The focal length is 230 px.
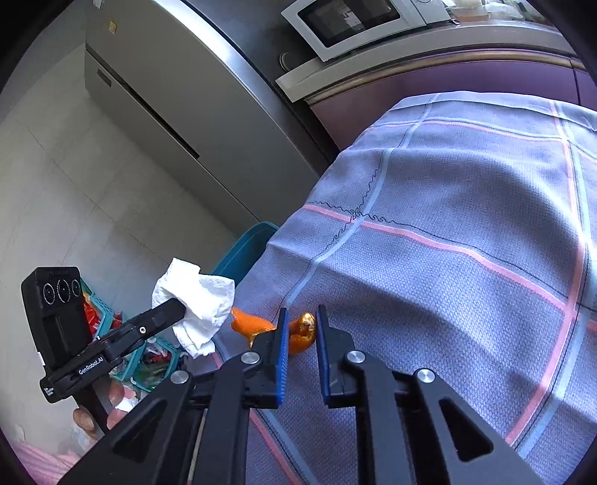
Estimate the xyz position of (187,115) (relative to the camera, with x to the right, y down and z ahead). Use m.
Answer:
(-0.396, -0.505, 0.623)

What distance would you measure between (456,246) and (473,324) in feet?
0.160

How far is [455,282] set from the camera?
97mm

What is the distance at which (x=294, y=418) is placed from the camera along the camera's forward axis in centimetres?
11.0

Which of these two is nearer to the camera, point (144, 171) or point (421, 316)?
point (421, 316)

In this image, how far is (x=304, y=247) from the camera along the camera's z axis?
0.626 ft

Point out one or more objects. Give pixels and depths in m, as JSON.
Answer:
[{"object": "orange peel", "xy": [298, 334], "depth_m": 0.122}]

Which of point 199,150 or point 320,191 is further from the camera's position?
point 199,150

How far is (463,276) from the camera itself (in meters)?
0.097

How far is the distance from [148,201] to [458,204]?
4.647 feet

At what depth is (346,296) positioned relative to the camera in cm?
13.4

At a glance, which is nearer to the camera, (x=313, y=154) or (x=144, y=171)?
(x=313, y=154)

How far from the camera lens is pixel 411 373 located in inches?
3.40

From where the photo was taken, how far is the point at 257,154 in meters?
0.686

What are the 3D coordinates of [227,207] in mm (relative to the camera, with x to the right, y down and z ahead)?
(-391, -274, 1165)

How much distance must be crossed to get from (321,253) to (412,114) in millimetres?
211

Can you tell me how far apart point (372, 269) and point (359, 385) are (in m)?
0.081

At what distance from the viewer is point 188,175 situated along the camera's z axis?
3.403ft
